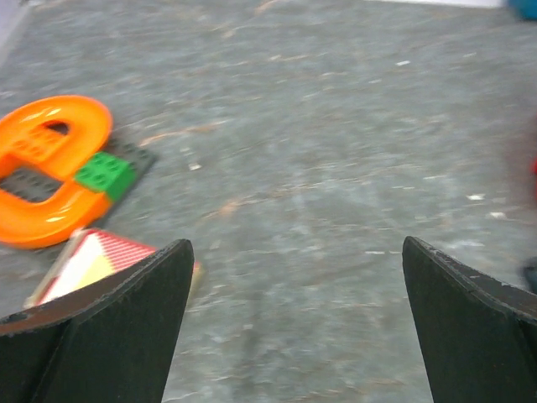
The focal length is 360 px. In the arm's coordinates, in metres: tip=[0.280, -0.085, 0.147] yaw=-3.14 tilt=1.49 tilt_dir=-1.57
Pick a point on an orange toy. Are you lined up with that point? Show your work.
Orange toy: pixel (25, 224)
Where the gripper would land, going straight down: (286, 337)
Gap right in the picture ≈ -0.196 m
Gap up in the picture ≈ 0.069 m
Picture right, in the arm's axes = (cos(yaw), sin(yaw)) = (cos(-3.14), sin(-3.14)) = (-1.000, -0.002)
Picture up, in the arm's axes = (-sin(yaw), cos(yaw)) = (0.002, -1.000)
Move = gap right × picture right + gap up × picture up = -0.196 × (-1.000, -0.002) + 0.069 × (0.002, -1.000) = (0.196, -0.069) m
New position = tip + move = (0.280, -0.085) + (0.196, -0.069) = (0.476, -0.154) m
Length of the move = √(0.196² + (-0.069)²) = 0.208 m
Lined up (within 0.02 m)? 0.208 ≥ 0.02, so no
